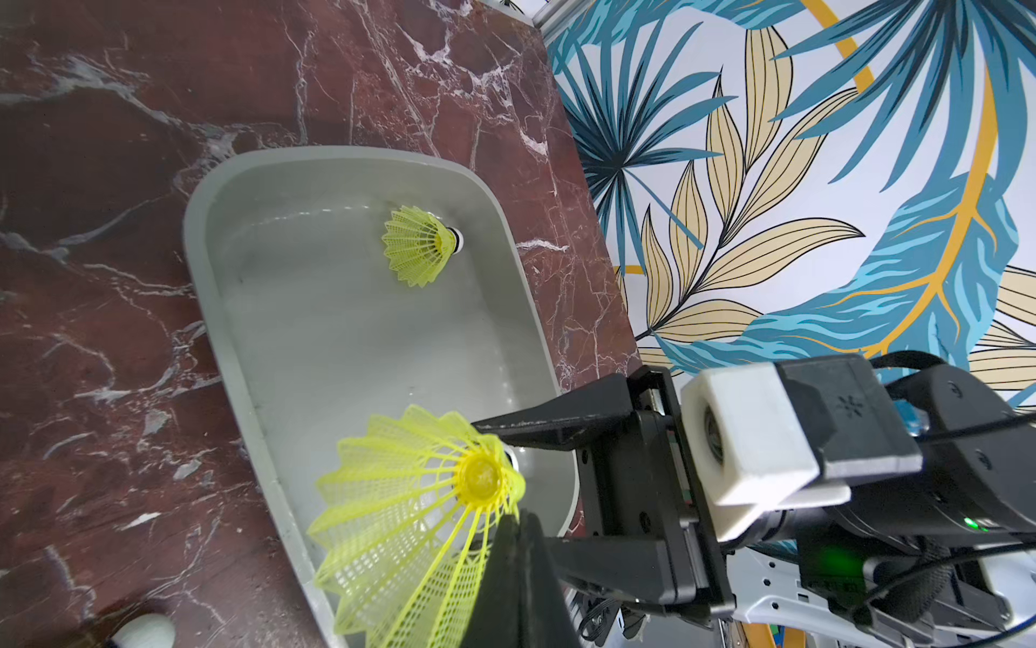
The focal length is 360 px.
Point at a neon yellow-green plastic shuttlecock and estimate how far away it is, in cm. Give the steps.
Position in the image: (422, 244)
Opposite edges: (397, 275), (435, 216)
Size in the image = sqrt((435 - 397)**2 + (275 - 216)**2) = 70 px
Actual size ~ 6.3 cm
Distance = focal length * actual size / size in the image = 360 * 6.3 / 70 = 32.4 cm
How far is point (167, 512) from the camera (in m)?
0.208
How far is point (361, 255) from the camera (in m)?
0.315
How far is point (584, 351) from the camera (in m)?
0.550
